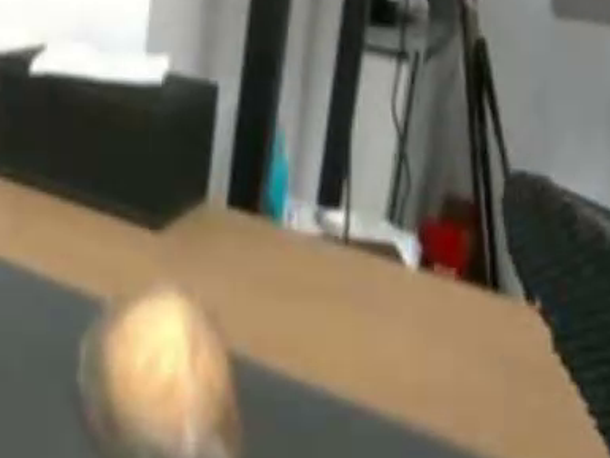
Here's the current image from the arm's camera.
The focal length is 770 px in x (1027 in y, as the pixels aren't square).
(1) Can you tell if pixel (162, 273) is closer to the camera than pixel (324, 425)?
Solution: No.
(2) Can you tell me which is farther away, pixel (495, 54) or pixel (32, 67)?
Solution: pixel (495, 54)
(3) need distance pixel (32, 67) to pixel (495, 54)
Measure in centimetres.
Solution: 244.6
(4) Tell me how far into the scene pixel (496, 102) sits, measured from the camera. Measure in centimetres.
Solution: 294.2
(5) How much distance separates the camera from pixel (0, 393)? Measure in centimetres.
Solution: 43.7
(6) Is pixel (41, 2) more than 200 centimetres from where the picture was taken?
Solution: No.
(7) Compute the norm of the vector from pixel (324, 425) to pixel (0, 393). Measure in centimetres.
Solution: 19.8
